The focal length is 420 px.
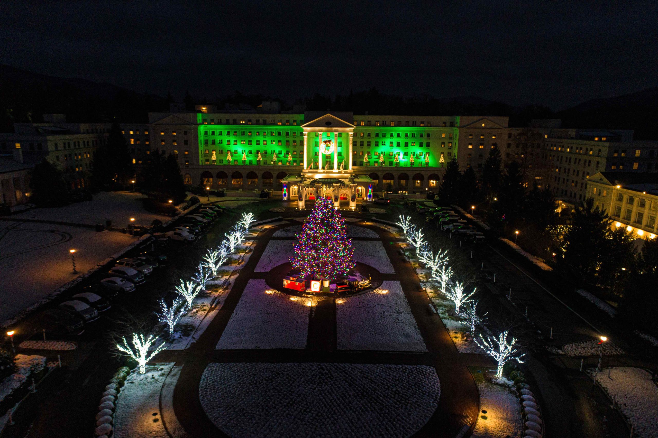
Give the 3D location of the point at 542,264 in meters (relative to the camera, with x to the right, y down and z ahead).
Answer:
(22.14, 4.72, 43.97)

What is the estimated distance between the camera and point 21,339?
91.0 feet

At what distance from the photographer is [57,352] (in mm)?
26547

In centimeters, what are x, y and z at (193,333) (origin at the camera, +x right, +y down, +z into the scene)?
(-953, 800, 2973)

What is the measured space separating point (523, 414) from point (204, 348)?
19.1 metres

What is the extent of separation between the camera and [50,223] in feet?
185

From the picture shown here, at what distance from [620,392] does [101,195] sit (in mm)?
79791

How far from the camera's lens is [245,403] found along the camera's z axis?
73.1 feet

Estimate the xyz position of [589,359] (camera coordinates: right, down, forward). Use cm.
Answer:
(1662, 897, 2705)

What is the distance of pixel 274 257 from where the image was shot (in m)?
47.1

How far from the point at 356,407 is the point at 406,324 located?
10489mm

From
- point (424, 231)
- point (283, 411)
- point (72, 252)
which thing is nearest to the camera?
point (283, 411)

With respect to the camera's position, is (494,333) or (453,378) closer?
(453,378)

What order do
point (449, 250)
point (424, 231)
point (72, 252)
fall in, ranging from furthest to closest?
point (424, 231)
point (449, 250)
point (72, 252)

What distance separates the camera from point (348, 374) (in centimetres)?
2508

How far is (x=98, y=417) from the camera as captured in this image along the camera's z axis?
2048 cm

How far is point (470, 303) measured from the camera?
3516 cm

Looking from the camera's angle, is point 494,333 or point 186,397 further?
point 494,333

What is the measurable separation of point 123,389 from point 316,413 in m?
10.8

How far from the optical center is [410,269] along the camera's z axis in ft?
144

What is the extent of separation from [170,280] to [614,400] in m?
34.8

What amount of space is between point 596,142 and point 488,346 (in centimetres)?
6366
